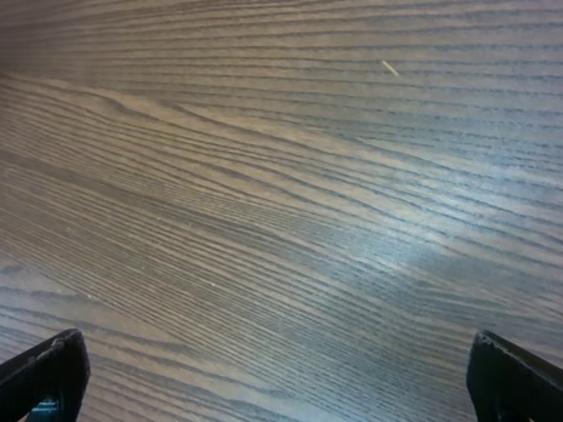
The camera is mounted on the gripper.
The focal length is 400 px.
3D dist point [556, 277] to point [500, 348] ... 15.2 cm.
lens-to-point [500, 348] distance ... 8.3 cm.
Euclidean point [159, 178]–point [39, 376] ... 22.9 cm.
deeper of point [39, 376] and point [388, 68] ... Point [388, 68].
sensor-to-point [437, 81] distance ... 23.1 cm.
